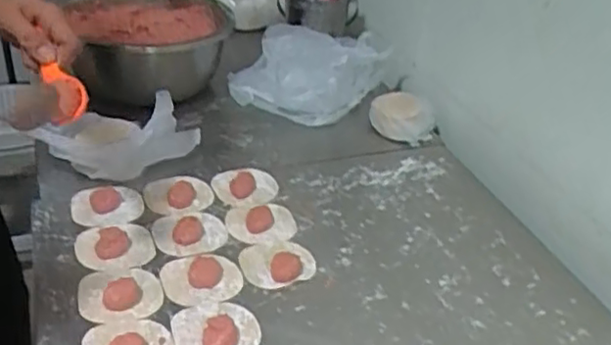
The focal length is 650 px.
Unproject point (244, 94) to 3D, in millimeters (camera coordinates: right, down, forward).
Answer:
(-103, -132, 1096)

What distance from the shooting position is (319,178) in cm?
89.4

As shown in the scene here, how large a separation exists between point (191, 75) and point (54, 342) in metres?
0.54

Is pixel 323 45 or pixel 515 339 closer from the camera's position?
pixel 515 339

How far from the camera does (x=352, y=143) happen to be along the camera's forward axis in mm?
963

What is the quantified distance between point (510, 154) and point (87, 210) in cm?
57.1

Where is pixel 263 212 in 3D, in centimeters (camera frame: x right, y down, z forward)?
(-5.3, 5.0, 82.3)

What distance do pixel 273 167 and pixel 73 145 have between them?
273mm

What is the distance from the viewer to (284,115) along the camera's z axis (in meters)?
1.04

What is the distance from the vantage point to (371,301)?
723 millimetres

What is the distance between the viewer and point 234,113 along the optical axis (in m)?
1.05

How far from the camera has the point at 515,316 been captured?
2.363 ft

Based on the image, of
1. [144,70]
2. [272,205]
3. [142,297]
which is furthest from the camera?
[144,70]

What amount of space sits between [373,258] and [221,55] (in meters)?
0.48

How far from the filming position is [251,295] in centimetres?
72.0

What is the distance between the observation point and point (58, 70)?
60.3cm

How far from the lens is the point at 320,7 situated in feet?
3.77

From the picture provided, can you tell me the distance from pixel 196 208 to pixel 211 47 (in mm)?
305

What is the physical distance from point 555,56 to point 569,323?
327 millimetres

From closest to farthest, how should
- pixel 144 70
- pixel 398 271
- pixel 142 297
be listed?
pixel 142 297 < pixel 398 271 < pixel 144 70

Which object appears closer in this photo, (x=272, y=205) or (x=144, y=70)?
(x=272, y=205)

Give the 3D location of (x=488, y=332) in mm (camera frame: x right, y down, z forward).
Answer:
(196, 172, 697)

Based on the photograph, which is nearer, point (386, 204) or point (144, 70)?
point (386, 204)
